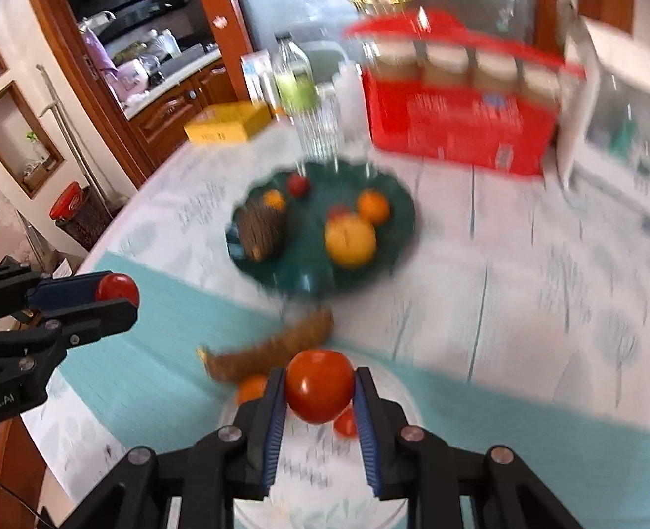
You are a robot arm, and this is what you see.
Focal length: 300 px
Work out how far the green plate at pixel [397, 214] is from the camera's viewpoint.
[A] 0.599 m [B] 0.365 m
[B] 0.365 m
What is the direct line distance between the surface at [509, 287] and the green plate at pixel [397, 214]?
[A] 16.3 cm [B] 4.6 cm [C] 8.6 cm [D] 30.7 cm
[A] 16.3 cm
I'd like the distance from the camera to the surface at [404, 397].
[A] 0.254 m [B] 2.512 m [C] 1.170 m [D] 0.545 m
[A] 0.254 m
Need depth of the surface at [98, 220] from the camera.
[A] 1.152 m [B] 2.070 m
[A] 1.152 m
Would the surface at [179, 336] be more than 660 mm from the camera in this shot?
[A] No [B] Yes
[A] No
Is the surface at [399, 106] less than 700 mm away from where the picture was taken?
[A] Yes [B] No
[A] Yes
